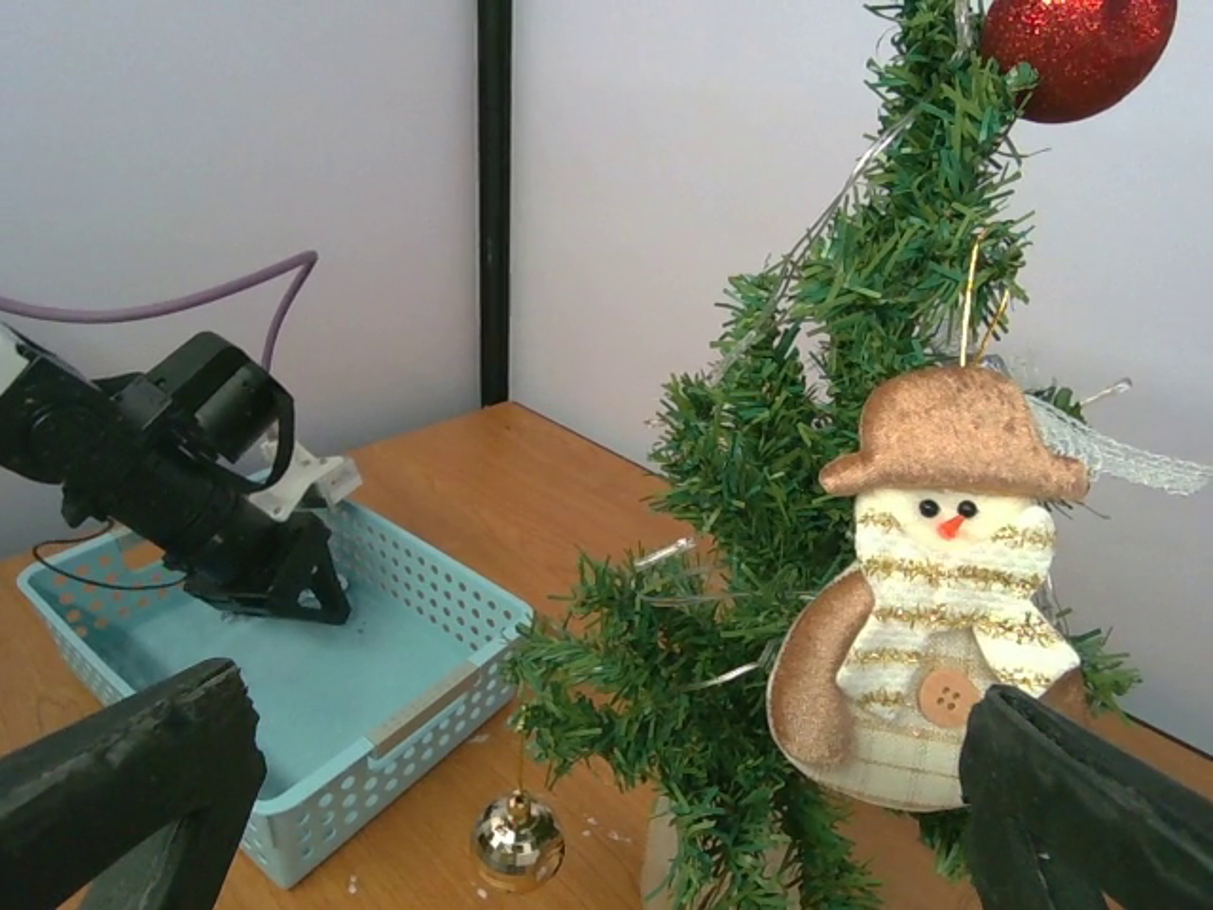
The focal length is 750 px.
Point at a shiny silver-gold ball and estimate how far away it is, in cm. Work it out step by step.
Position in the image: (516, 835)
Endpoints: (474, 859), (557, 828)
Span in pixels = sqrt((557 - 474)**2 + (859 - 828)**2) = 89 px
Actual span ~ 3.5 cm
Depth = focal length * actual span / span in pixels = 750 * 3.5 / 89 = 29.5 cm
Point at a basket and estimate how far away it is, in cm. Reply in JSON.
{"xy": [364, 702], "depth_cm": 52.5}
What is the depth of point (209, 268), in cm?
72.5
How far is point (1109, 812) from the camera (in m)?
0.066
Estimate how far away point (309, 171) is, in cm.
76.3
